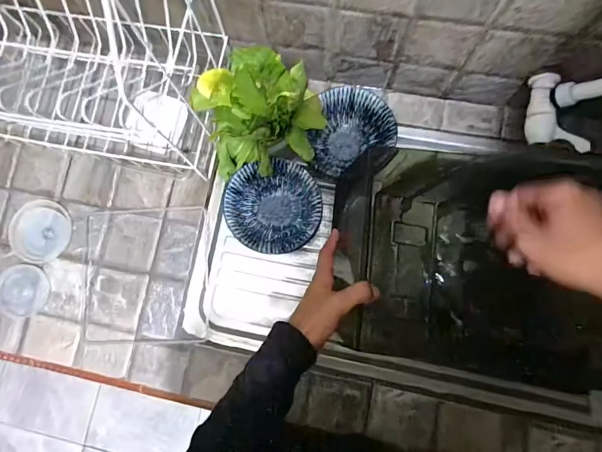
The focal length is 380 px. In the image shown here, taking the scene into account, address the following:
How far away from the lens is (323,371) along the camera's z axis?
604 millimetres

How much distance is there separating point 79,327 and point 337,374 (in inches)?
17.40

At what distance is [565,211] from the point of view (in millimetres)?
332

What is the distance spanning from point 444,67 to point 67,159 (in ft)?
2.17

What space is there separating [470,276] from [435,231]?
0.289ft

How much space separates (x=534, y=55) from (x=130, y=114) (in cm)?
63.9

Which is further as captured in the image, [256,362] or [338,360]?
[338,360]

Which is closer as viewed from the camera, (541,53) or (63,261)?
(541,53)

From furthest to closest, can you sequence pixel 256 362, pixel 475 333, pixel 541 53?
pixel 475 333, pixel 541 53, pixel 256 362

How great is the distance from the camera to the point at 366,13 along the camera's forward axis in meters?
0.52

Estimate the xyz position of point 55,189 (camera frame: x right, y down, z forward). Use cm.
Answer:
(-44.3, -6.5, 66.9)

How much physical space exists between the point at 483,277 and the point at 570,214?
0.31m

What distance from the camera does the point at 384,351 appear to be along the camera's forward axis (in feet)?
2.01

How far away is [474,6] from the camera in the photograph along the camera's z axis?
465 mm

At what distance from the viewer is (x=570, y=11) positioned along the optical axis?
44.8cm

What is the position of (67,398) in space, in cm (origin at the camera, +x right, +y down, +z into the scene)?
(-89.5, 66.1, 142.2)

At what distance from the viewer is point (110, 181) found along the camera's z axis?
66.6cm

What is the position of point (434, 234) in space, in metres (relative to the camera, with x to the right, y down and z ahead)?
(0.215, 0.015, 0.628)

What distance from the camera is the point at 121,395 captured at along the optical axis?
4.709ft

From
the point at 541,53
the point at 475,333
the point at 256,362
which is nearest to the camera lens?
the point at 256,362

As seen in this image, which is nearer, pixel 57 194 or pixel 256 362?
pixel 256 362

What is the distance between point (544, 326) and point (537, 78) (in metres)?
0.37

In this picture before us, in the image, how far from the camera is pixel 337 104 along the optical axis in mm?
632
